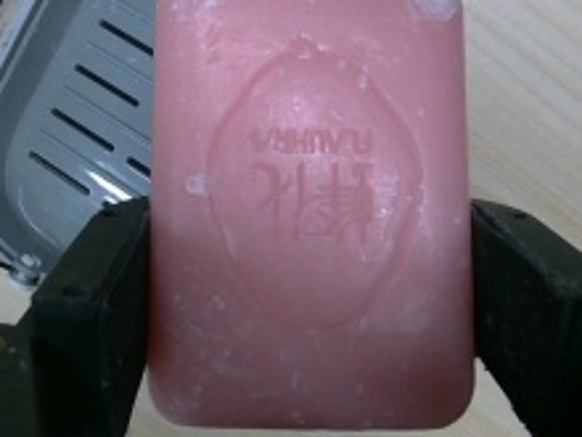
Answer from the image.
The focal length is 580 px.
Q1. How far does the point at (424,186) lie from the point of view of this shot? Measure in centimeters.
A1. Estimated at 9.0 cm.

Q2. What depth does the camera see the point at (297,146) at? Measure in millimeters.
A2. I'd estimate 88 mm.

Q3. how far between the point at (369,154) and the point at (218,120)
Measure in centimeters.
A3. It comes to 2.4 cm.

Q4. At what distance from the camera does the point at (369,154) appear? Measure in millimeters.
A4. Roughly 89 mm from the viewpoint.

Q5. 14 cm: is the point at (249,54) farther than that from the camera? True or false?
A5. False.

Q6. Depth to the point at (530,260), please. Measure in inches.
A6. I'd say 3.2 in.

